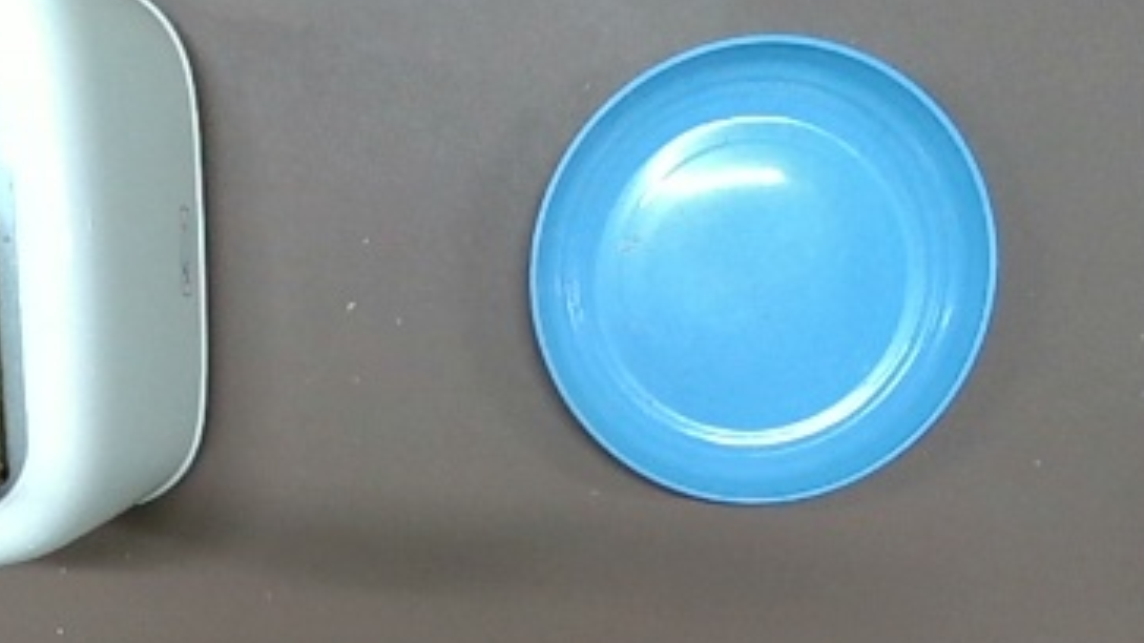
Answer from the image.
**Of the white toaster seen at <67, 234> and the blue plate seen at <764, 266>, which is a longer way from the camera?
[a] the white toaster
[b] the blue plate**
b

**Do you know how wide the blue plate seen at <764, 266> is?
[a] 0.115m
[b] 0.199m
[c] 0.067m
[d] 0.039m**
b

